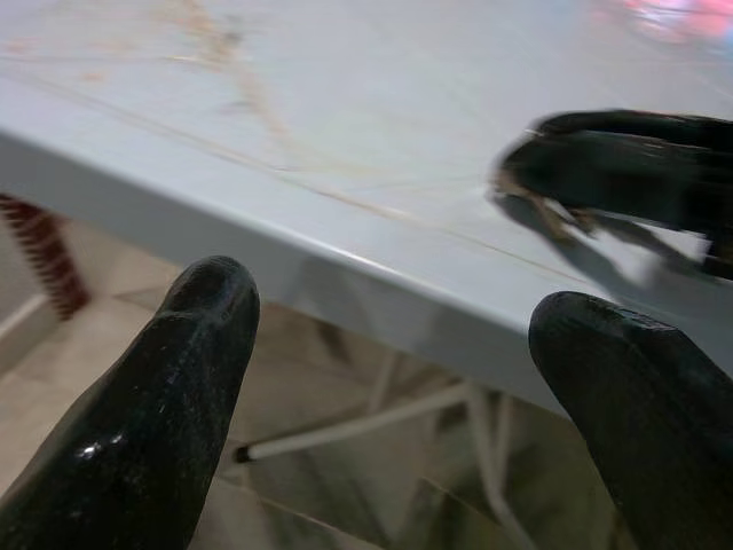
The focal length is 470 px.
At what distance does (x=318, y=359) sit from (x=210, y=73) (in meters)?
0.711

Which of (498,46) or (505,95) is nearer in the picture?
(505,95)

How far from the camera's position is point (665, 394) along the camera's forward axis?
2.50 inches

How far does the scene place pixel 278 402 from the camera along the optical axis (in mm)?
844

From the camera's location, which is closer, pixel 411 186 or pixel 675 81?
pixel 411 186

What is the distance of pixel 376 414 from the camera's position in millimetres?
742

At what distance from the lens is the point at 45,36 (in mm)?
222

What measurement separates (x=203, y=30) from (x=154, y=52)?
0.037 metres

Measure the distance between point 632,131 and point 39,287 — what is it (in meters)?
0.937

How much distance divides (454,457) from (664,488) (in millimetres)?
844

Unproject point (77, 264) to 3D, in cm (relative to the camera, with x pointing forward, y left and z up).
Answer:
(93.2, 59.0, 2.8)

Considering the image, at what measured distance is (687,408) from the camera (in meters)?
0.061

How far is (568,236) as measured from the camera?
7.56 inches

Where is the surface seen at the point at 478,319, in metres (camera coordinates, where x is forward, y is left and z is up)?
(0.161, -0.038, -0.014)

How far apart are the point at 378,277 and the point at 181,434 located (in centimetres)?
10.7

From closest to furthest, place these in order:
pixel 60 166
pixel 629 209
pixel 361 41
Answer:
pixel 629 209 < pixel 60 166 < pixel 361 41

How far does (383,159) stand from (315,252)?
0.064 m

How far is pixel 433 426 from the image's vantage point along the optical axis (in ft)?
2.843

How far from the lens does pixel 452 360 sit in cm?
17.9

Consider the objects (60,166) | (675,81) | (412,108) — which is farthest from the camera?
(675,81)

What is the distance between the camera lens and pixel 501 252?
0.590 feet

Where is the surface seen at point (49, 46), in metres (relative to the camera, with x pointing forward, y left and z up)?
(0.217, 0.150, 0.109)
